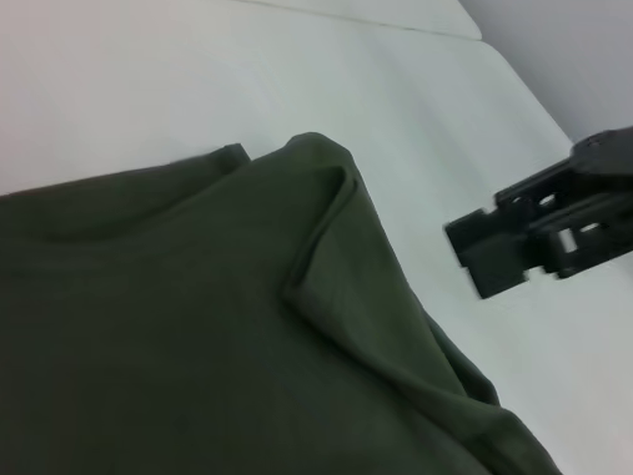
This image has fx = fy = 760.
Checking the surface at (601, 302) against the surface at (571, 80), the farther from the camera turns out to be the surface at (571, 80).
Looking through the camera, the surface at (403, 163) is about 0.55 m away.
The distance from the camera to the surface at (501, 298) is 0.52 m.
The surface at (301, 114) appears at a camera distance of 0.50 m.
